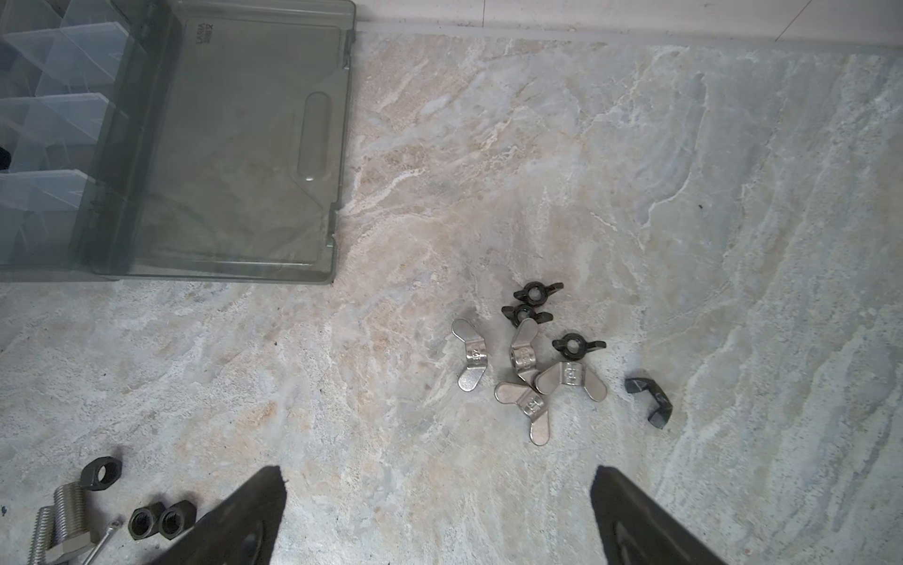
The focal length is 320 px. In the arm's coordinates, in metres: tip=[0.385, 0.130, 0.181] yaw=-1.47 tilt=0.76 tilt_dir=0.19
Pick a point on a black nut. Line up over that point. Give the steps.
Black nut: at (101, 472)
Where the gripper would land: (450, 433)
Gap right in the image ≈ -0.278 m
Gap up in the image ≈ -0.024 m
Image right, in the arm's axes = (cos(yaw), sin(yaw)) = (cos(-1.47), sin(-1.47)) = (0.101, -0.995)
Image up, in the arm's axes = (-sin(yaw), cos(yaw)) = (0.995, 0.101)
Move = gap right × image right + gap up × image up = -0.278 × (0.101, -0.995) + (-0.024) × (0.995, 0.101) = (-0.052, 0.274) m
New position = tip + move = (0.385, 0.130) + (-0.052, 0.274) = (0.333, 0.404) m
Distance to move = √((-0.052)² + 0.274²) = 0.279 m
Lined up before the move (within 0.02 m)? 0.279 ≥ 0.02, so no
